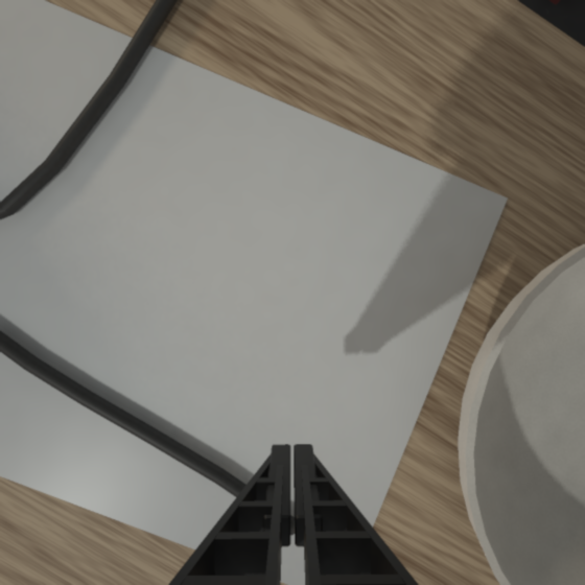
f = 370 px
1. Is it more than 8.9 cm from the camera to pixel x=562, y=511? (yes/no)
Yes
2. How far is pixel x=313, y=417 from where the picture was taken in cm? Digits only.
17.4
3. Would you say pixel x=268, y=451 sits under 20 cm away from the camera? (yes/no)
Yes
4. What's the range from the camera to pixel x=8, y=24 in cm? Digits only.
16.6
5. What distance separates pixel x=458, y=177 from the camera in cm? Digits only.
17.4
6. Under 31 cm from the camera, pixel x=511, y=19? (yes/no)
Yes
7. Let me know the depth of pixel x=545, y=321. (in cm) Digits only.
16.8
